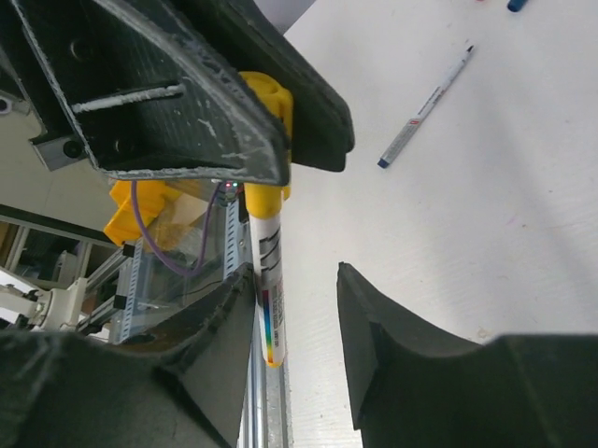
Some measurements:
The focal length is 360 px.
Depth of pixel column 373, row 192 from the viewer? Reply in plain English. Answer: The camera is 0.367 metres from pixel column 373, row 192.
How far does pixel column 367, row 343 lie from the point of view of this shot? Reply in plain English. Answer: Estimated at 0.080 metres.
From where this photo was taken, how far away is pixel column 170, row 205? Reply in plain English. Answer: Roughly 0.791 metres.
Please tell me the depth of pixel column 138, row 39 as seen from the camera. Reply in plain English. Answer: Looks like 0.093 metres.
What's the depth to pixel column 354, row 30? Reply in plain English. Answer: The camera is 0.477 metres from pixel column 354, row 30.
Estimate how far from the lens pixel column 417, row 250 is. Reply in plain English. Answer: The camera is 0.312 metres from pixel column 417, row 250.
